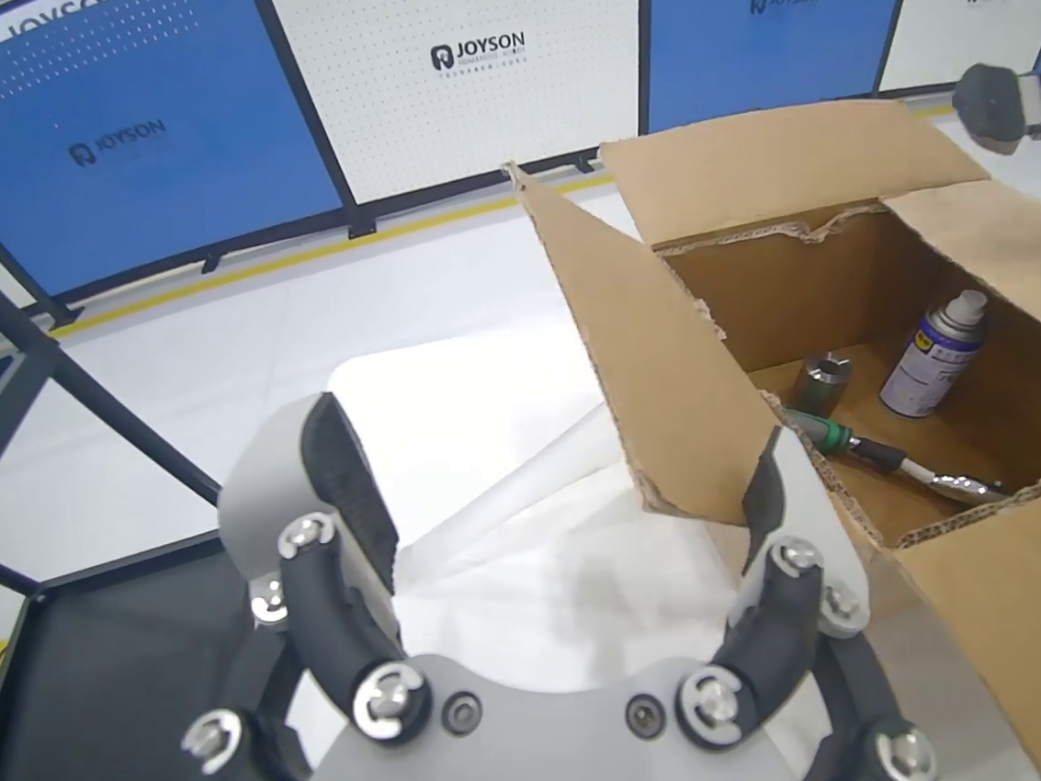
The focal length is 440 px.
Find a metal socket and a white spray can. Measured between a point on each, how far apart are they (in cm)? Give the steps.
Metal socket: at (826, 379), depth: about 32.3 cm
White spray can: at (933, 356), depth: about 31.8 cm
Difference in the image plane: about 8.4 cm
Depth difference = 32.3 - 31.8 = 0.5 cm
Distance = sqrt(difference in the image plane^2 + depth difference^2) = sqrt(8.4^2 + 0.5^2) = 8.4 cm
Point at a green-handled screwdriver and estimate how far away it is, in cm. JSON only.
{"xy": [872, 455], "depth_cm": 32.3}
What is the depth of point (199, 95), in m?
1.597
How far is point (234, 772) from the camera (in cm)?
5.5
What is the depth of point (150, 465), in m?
1.231
